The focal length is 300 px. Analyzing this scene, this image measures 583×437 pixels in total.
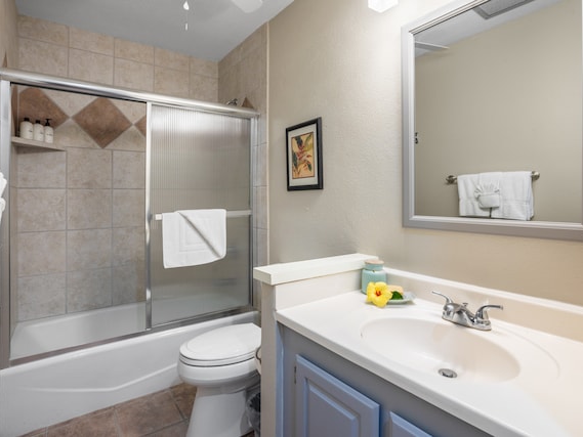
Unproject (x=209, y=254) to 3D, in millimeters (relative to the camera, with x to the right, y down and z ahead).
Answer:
(-549, 239, 2010)

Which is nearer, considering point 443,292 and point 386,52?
point 443,292

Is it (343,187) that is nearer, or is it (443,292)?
(443,292)

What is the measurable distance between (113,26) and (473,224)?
8.70 ft

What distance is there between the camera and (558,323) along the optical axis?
91cm

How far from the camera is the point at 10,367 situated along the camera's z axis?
4.84ft

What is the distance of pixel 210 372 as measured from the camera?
139cm

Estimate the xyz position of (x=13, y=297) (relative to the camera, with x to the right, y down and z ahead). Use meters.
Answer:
(-1.80, 0.51, 1.89)

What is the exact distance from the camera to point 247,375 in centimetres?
145

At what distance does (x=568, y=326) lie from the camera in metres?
0.90

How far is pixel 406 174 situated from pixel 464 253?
1.24ft

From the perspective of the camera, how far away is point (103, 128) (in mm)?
2371

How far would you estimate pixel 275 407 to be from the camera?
108 cm

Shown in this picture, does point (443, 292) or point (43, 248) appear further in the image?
point (43, 248)

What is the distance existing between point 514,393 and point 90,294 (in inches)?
105

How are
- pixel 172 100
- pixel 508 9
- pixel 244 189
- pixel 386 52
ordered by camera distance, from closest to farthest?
pixel 508 9 < pixel 386 52 < pixel 172 100 < pixel 244 189

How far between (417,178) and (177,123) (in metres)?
1.48

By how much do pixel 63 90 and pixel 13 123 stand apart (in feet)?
2.26

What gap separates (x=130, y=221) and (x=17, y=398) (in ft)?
4.46

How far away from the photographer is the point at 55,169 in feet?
7.16

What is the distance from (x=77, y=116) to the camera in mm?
2261

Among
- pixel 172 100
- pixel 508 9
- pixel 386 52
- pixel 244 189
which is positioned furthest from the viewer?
pixel 244 189

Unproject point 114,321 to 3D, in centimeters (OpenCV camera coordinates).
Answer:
(-141, 82, 237)
